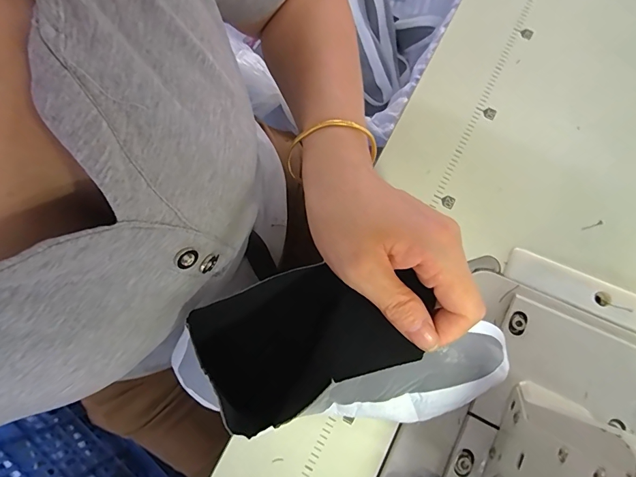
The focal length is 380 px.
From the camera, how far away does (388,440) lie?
302 mm

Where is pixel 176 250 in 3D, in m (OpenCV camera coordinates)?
(-0.073, 0.006, 0.197)

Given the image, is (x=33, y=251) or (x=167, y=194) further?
(x=167, y=194)

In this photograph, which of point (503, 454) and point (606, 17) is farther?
point (606, 17)

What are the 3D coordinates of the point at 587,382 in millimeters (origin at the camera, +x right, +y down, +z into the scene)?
(200, 107, 286)

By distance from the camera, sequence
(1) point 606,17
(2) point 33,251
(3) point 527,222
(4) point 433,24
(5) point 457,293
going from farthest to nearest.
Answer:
(4) point 433,24 → (1) point 606,17 → (3) point 527,222 → (5) point 457,293 → (2) point 33,251

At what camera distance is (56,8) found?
0.472 feet

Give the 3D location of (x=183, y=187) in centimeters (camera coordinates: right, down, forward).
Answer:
(-6.7, -2.5, 19.2)

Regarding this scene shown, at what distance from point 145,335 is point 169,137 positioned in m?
0.111

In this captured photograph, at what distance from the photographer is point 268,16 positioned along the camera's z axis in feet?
0.968

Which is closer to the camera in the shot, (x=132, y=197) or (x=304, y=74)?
(x=132, y=197)

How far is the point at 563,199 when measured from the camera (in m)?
0.345

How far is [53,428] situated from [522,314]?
724 millimetres

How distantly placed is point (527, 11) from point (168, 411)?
0.565 metres

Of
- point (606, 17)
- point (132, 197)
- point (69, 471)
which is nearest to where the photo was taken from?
point (132, 197)

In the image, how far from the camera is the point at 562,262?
0.328 m

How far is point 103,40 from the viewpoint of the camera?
0.157 metres

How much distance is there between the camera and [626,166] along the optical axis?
35.3 cm

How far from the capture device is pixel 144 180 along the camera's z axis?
0.581 feet

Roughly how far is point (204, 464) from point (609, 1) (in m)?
0.645

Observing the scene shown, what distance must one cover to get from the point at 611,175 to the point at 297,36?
1.004 ft

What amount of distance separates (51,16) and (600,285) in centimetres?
39.5

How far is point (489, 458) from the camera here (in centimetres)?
27.5
